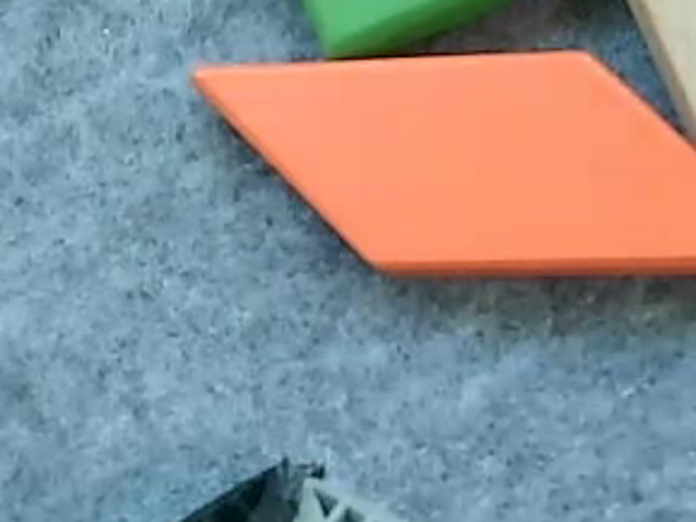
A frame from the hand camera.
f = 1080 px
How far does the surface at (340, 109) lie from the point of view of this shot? About 13.1 cm from the camera.
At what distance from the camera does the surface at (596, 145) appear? Around 12.3 cm.
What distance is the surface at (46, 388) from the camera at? 14.4 cm, roughly.
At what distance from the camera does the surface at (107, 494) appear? Depth: 14.0 cm.
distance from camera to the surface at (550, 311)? Depth: 13.2 cm.
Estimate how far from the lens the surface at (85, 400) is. It's about 14.3 cm away.
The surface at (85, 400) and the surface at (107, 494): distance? About 1.3 cm apart.
